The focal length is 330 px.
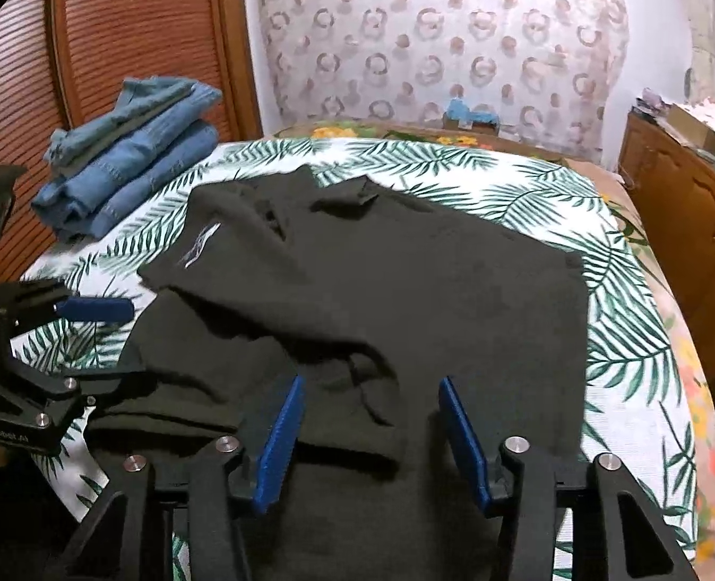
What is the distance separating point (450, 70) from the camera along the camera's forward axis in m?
1.58

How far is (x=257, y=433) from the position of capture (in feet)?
0.27

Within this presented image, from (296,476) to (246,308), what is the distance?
0.09m

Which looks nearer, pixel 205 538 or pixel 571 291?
pixel 205 538

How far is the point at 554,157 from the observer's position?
109.9cm

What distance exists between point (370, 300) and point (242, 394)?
9.0cm

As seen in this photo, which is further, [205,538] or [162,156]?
[162,156]

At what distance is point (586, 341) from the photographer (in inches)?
6.29

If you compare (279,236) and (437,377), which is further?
(279,236)

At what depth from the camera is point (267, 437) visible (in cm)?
8.1

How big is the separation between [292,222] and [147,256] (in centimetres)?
14.3

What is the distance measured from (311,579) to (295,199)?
26.2 centimetres

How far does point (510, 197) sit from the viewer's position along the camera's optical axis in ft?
0.95

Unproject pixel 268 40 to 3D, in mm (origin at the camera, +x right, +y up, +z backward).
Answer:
(-615, 1689, -1723)

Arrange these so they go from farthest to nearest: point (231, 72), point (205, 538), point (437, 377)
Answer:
1. point (231, 72)
2. point (437, 377)
3. point (205, 538)

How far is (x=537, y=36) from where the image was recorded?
1.24 meters

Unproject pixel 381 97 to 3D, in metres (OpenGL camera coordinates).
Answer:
(0.138, 1.199, -1.824)

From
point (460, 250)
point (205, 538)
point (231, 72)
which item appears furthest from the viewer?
point (231, 72)

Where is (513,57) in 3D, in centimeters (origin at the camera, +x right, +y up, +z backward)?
(85.6, 132.6, -138.5)

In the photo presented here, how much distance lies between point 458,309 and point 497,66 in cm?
195.5

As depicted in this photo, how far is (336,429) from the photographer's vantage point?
13.0 centimetres

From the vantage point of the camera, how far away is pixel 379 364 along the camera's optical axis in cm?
15.4

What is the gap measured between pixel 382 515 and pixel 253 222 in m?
0.19
